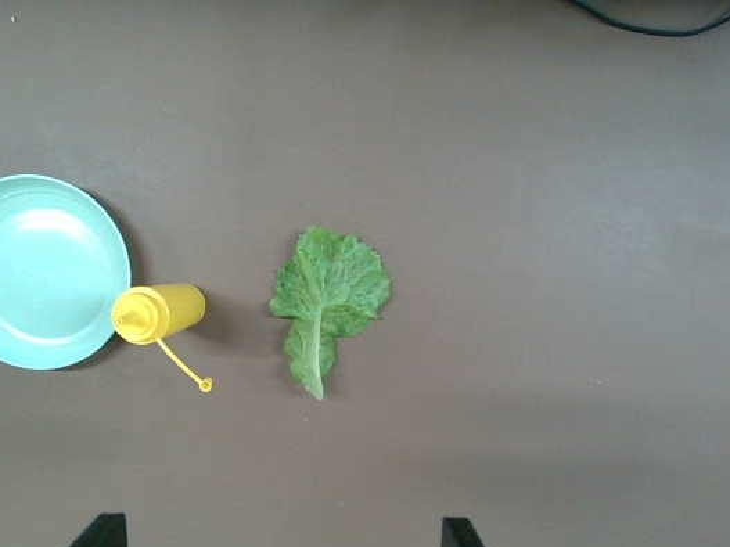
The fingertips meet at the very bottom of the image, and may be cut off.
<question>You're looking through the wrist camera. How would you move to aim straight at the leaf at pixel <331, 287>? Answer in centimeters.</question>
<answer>2.2 cm right, then 6.3 cm up</answer>
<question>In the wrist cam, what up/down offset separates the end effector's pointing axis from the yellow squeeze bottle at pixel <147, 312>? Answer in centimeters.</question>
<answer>4.7 cm up</answer>
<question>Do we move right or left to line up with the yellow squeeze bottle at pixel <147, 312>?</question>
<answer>left</answer>
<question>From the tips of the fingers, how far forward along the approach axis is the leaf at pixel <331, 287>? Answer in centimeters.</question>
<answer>about 39.5 cm</answer>
